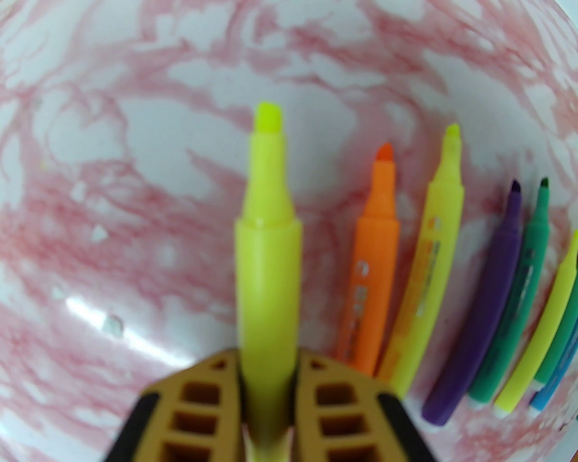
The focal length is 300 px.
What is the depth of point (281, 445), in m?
0.081
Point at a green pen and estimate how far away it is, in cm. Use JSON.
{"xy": [496, 369], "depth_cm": 9.7}
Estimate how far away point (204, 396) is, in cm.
7.1
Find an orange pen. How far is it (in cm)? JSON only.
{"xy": [364, 320], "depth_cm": 9.3}
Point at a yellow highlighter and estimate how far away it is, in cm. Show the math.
Location: (268, 230)
Opposite edges: (236, 282), (300, 282)
Size in pixels = 300 - 236 = 64 px
Real size ~ 1.6 cm
Distance = focal length * real size / size in pixels = 300 * 1.6 / 64 = 7.5 cm
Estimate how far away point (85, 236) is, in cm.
10.1
